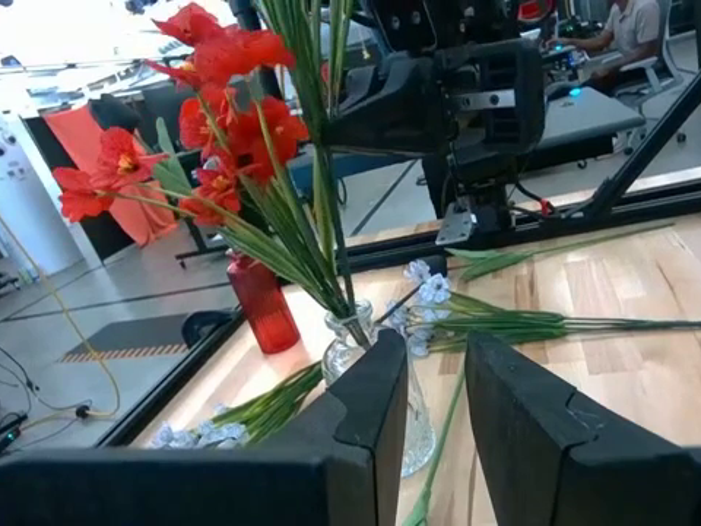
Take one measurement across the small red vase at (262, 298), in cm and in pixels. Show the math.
Physical size ≈ 5.1 cm
Opposite edges: (241, 308), (281, 290)
Size in pixels = √((281 - 241)² + (308 - 290)²) = 44 px
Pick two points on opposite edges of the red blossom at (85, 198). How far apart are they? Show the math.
Physical size ≈ 1.9 cm
Opposite edges: (80, 172), (89, 214)
Size in pixels = √((89 - 80)² + (214 - 172)²) = 43 px
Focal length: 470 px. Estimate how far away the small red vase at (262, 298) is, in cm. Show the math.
Distance from the camera = focal length × physical size / size in pixels = 470 × 5.1 / 44 = 54.5 cm
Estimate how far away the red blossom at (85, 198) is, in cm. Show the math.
Distance from the camera = focal length × physical size / size in pixels = 470 × 1.9 / 43 = 20.8 cm
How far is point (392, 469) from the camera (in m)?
0.07
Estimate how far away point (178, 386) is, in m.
0.56
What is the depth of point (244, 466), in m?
0.04
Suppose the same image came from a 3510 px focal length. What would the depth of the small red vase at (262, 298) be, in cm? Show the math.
Distance from the camera = focal length × physical size / size in pixels = 3510 × 5.1 / 44 = 406.8 cm
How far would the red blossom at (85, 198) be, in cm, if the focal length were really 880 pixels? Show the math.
Distance from the camera = focal length × physical size / size in pixels = 880 × 1.9 / 43 = 38.9 cm
